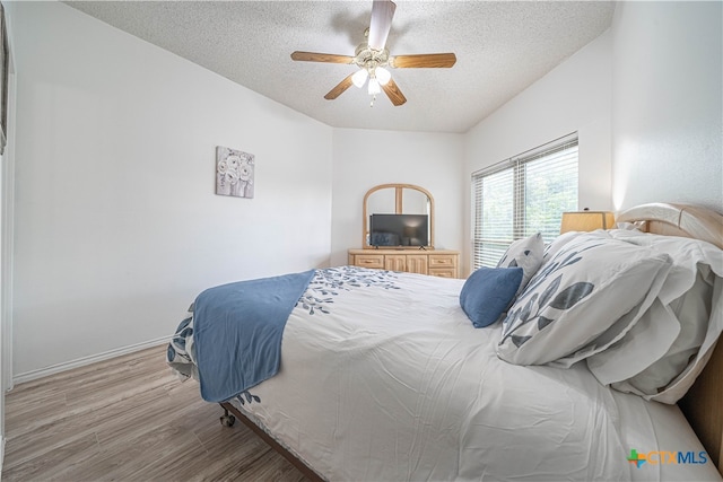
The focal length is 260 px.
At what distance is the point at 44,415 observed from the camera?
57.4 inches

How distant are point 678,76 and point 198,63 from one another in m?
3.44

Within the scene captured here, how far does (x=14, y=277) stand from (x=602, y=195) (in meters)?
4.30

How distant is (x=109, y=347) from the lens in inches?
83.5

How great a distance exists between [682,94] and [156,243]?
11.4 feet

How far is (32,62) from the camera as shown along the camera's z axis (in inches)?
71.1

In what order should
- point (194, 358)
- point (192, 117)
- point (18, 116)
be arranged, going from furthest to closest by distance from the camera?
point (192, 117) → point (18, 116) → point (194, 358)

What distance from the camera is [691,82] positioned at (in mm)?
1039

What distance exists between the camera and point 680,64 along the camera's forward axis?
1.11m

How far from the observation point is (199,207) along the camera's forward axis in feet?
8.72

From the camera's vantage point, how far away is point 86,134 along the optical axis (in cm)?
200

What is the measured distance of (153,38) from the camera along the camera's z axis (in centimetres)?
227

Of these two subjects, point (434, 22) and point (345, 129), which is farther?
point (345, 129)

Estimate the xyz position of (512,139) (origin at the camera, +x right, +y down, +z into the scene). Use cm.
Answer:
(178, -120, 313)

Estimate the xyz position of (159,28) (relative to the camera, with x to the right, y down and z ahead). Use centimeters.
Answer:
(-164, -173, 215)

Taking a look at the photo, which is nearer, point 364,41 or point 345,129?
point 364,41

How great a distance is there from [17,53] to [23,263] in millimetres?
1402

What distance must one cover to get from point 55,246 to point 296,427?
88.2 inches

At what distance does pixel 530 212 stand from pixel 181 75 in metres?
3.84

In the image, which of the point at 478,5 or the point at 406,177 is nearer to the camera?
the point at 478,5

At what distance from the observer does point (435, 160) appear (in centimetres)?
415

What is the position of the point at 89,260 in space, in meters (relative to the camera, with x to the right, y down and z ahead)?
(-2.09, 0.15, 2.03)

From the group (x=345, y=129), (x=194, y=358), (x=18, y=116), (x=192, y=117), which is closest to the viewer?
(x=194, y=358)
